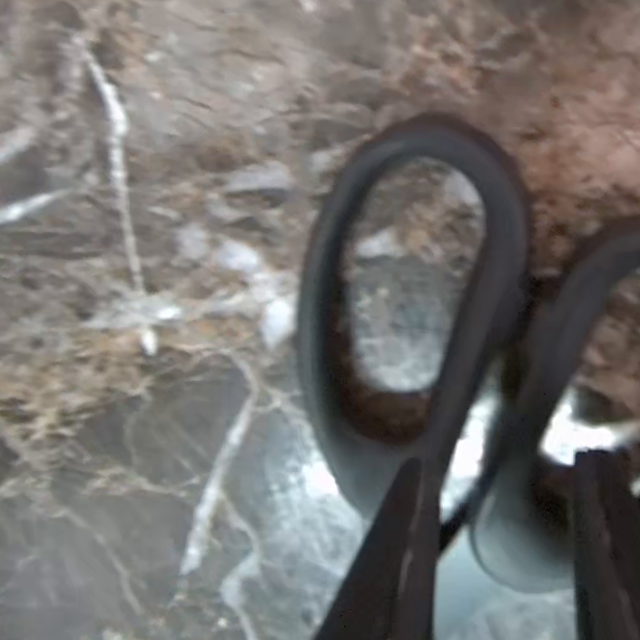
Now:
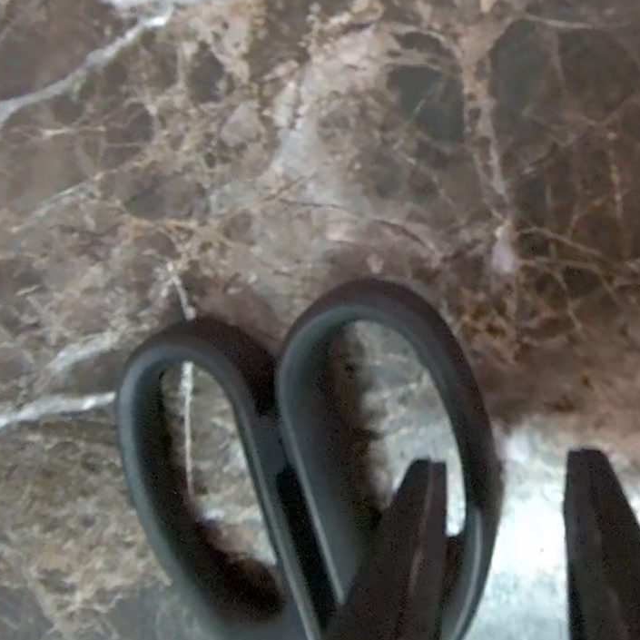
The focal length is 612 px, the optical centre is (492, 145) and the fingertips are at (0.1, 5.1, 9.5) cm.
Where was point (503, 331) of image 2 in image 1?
[459, 58]
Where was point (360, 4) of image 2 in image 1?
out of view
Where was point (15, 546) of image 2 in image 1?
out of view
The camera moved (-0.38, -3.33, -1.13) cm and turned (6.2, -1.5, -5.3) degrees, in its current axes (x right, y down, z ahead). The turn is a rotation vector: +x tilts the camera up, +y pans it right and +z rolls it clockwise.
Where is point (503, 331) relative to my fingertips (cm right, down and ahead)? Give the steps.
In image 1: (459, 58)
Lens distortion: small, but non-square pixels can throw off triangulation
Estimated depth ≈ 10.8 cm
Right of the camera ≈ 0.2 cm
Down from the camera ≈ 3.1 cm
Offset = (right, down, depth) − fingertips = (0.2, 3.1, 10.8) − (0.1, 5.1, 9.5) = (0.1, -2.0, 1.3) cm
Between the fingers? no
